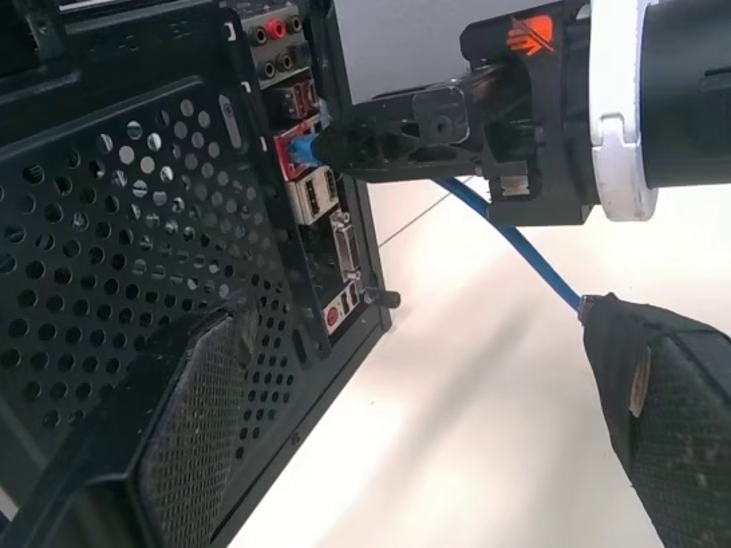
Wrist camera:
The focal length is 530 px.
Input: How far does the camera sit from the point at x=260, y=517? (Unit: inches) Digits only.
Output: 9.0
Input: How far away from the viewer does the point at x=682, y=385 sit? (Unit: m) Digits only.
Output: 0.068
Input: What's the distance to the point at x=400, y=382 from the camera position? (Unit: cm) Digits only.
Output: 28.2
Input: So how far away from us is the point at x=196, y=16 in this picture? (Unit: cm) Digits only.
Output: 16.7
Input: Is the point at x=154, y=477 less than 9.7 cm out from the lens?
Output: Yes.
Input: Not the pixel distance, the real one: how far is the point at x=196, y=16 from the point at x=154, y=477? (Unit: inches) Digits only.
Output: 6.0
